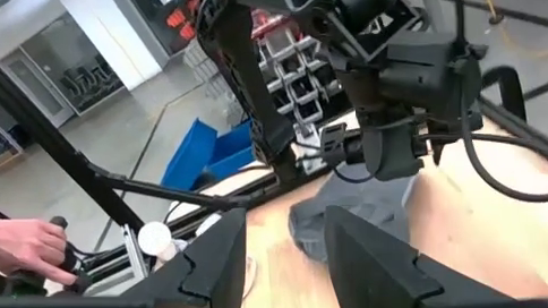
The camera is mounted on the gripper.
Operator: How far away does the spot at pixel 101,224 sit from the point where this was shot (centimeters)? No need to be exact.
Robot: 321
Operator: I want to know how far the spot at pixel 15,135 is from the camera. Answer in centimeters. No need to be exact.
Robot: 538
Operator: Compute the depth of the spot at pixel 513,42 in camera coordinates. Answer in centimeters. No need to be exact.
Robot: 256
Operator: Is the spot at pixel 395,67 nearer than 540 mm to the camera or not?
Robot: yes
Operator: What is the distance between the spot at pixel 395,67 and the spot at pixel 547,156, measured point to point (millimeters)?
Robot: 365
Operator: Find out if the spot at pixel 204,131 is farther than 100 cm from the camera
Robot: yes
